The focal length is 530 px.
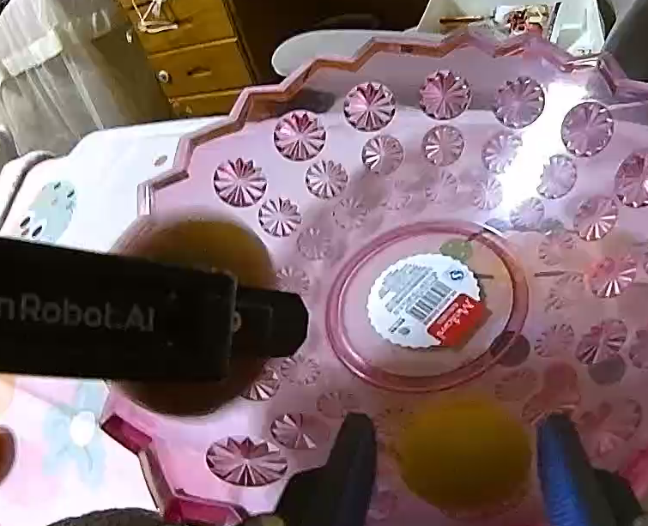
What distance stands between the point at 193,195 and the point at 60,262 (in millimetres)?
198

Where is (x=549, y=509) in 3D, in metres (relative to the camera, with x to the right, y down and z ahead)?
(0.044, 0.051, 0.092)

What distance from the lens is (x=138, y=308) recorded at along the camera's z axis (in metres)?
0.084

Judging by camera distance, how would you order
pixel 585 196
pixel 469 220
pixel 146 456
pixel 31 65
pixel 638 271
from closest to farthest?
pixel 146 456
pixel 638 271
pixel 585 196
pixel 469 220
pixel 31 65

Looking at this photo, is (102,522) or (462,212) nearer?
(102,522)

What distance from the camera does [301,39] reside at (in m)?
0.414

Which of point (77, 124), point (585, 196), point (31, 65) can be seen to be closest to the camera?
point (585, 196)

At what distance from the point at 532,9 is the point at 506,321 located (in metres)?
0.639

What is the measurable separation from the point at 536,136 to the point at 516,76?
3.6 centimetres

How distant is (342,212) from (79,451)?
20.0 centimetres

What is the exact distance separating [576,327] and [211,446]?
0.510 feet

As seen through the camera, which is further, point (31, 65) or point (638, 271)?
point (31, 65)

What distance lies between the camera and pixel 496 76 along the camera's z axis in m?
0.262

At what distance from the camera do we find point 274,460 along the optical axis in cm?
17.7

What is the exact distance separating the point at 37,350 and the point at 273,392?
156 mm

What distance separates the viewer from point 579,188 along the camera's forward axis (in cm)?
22.9

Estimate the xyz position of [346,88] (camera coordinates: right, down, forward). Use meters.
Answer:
(0.009, -0.099, 0.289)

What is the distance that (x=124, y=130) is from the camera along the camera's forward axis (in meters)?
0.474

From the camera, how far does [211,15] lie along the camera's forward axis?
1174mm

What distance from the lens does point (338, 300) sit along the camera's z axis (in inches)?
10.32

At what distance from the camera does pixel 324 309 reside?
0.262 meters

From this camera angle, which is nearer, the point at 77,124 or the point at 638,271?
the point at 638,271

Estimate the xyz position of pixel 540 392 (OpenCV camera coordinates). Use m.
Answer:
(0.087, 0.054, 0.197)
